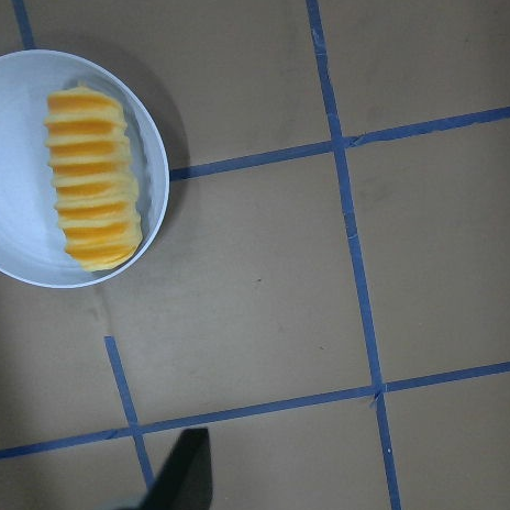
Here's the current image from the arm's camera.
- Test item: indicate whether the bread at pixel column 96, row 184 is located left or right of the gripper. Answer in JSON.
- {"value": "left"}
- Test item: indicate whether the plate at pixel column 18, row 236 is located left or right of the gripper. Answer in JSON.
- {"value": "left"}
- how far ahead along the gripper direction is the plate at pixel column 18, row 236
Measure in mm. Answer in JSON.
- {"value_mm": 307}
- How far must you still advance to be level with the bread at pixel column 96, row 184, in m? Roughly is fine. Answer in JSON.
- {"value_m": 0.27}
